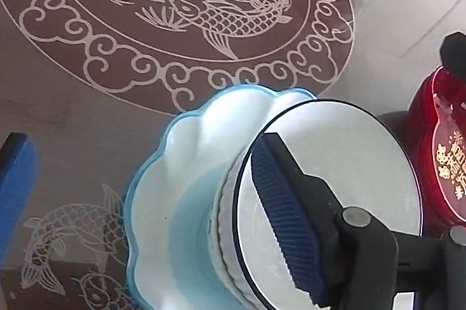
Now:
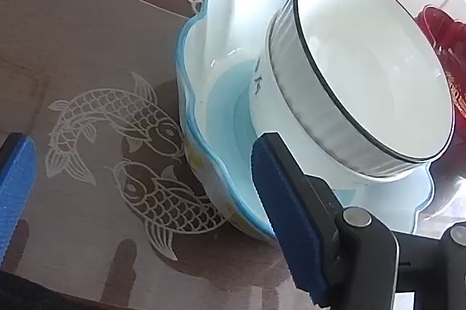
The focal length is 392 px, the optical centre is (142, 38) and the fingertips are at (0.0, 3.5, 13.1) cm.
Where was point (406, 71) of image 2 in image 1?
[378, 197]
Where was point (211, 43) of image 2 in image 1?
[177, 167]
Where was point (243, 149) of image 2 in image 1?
[204, 269]
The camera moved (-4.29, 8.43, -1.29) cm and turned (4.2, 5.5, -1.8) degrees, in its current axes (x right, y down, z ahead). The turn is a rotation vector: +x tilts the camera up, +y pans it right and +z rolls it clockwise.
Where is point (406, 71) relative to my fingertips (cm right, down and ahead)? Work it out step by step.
In image 1: (378, 197)
Lens distortion: too large to triangulate
Estimated depth: about 18.7 cm
Right of the camera: about 15.1 cm
Down from the camera: about 1.9 cm
Offset = (right, down, depth) - fingertips = (15.1, 1.9, 18.7) - (0.0, 3.5, 13.1) = (15.1, -1.6, 5.6) cm
Between the fingers? no
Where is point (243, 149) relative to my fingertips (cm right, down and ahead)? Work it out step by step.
In image 1: (204, 269)
Lens distortion: too large to triangulate
Estimated depth: about 18.2 cm
Right of the camera: about 4.9 cm
Down from the camera: about 5.4 cm
Offset = (right, down, depth) - fingertips = (4.9, 5.4, 18.2) - (0.0, 3.5, 13.1) = (4.9, 1.9, 5.1) cm
Between the fingers? no
